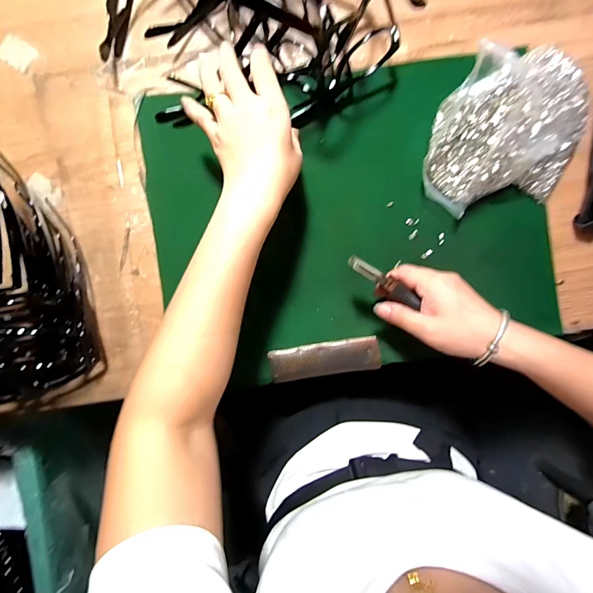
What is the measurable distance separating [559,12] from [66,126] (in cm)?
54.2

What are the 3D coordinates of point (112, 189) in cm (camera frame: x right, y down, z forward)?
(-19.9, -11.5, 37.5)

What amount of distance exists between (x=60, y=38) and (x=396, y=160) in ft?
1.26

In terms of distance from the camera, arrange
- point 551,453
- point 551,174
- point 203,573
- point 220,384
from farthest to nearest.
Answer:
1. point 551,453
2. point 551,174
3. point 220,384
4. point 203,573

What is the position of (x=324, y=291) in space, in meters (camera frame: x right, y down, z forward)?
(0.030, -0.006, 0.374)

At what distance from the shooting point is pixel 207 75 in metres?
0.29

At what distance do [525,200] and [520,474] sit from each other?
1.29 meters

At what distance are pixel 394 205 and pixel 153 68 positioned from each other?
11.67 inches

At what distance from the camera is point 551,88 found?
0.34 m

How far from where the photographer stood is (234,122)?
27.9 cm

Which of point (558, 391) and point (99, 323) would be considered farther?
point (99, 323)

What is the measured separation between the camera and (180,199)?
38.0cm

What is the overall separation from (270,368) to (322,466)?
0.446 feet

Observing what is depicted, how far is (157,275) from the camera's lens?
37.9 cm

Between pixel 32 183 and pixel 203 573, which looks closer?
pixel 203 573

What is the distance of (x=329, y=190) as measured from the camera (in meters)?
0.37

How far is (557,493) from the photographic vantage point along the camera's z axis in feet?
3.86

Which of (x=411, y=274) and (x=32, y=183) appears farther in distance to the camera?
(x=32, y=183)

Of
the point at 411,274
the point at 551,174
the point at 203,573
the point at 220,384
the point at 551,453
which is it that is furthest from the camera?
the point at 551,453

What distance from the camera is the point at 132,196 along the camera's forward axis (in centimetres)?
37.6

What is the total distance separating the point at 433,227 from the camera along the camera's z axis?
0.38 metres

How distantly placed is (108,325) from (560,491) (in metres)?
1.49

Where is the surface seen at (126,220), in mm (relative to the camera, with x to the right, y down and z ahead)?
(-184, -83, 376)
